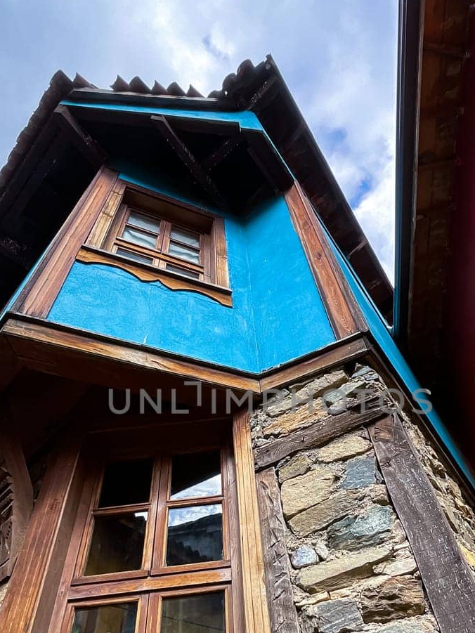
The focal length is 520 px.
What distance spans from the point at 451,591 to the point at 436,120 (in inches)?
184

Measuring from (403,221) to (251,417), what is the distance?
3619 mm

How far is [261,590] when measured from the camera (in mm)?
2226

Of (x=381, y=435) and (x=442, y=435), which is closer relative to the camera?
(x=381, y=435)

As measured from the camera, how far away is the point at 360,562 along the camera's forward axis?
210 cm

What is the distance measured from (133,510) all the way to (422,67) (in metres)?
4.52

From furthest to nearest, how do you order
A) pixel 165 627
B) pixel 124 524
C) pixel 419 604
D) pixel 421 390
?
pixel 421 390 → pixel 124 524 → pixel 165 627 → pixel 419 604

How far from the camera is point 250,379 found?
11.3ft

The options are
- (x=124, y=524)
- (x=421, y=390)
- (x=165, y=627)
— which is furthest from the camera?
(x=421, y=390)

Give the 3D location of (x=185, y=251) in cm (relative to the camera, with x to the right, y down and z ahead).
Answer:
(-50, -61, 543)

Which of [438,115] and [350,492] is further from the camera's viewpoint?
[438,115]

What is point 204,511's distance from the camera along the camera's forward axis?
112 inches

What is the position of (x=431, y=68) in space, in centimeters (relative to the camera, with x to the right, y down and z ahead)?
(177, -220, 504)

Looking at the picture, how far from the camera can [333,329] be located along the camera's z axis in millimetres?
3613

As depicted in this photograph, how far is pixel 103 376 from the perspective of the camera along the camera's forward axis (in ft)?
10.7

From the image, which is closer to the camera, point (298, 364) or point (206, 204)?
point (298, 364)

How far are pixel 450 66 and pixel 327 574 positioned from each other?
15.5ft

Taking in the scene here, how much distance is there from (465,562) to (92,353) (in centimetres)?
230

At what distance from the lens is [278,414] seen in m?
3.16

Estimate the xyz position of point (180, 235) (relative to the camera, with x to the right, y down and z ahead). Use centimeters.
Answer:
(-58, -81, 570)

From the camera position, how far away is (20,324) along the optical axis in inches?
126

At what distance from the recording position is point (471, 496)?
3958 millimetres

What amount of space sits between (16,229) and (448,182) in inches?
185
